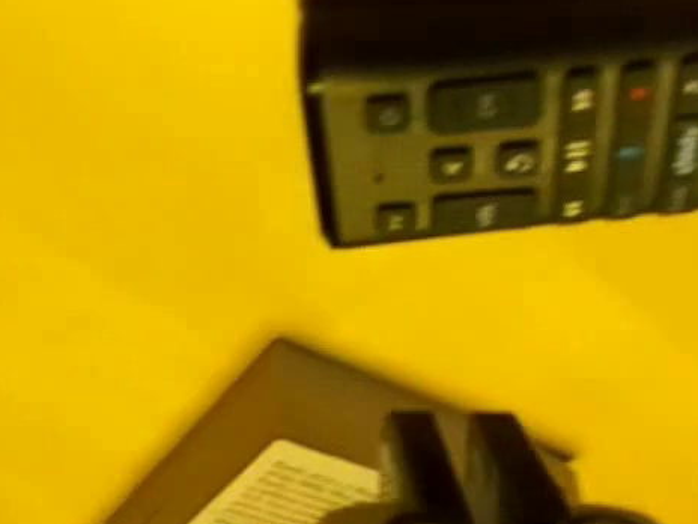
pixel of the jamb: No jamb visible.
